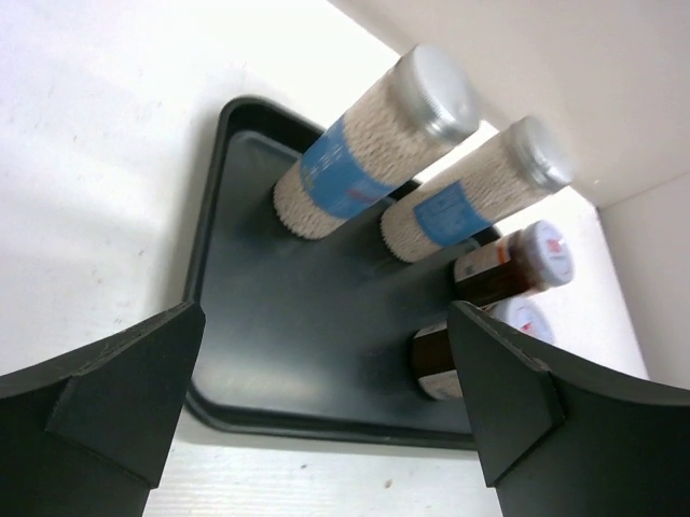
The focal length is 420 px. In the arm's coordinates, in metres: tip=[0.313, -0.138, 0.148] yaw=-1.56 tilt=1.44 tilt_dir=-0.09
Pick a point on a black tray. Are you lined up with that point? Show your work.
Black tray: pixel (232, 312)
Where the gripper would land if lowered straight down: (191, 382)
Gap right in the image ≈ 0.018 m
Gap up in the image ≈ 0.047 m
Image right, in the arm's axes = (cos(yaw), sin(yaw)) = (cos(-1.56), sin(-1.56)) = (0.011, -1.000)
Image up, in the arm's axes = (-sin(yaw), cos(yaw)) = (1.000, 0.011)
Move = gap right × image right + gap up × image up = 0.018 × (0.011, -1.000) + 0.047 × (1.000, 0.011) = (0.047, -0.017) m
New position = tip + move = (0.313, -0.138) + (0.047, -0.017) = (0.360, -0.155) m
Length of the move = √(0.047² + (-0.017)²) = 0.050 m
Lined up (within 0.02 m)? 0.050 ≥ 0.02, so no
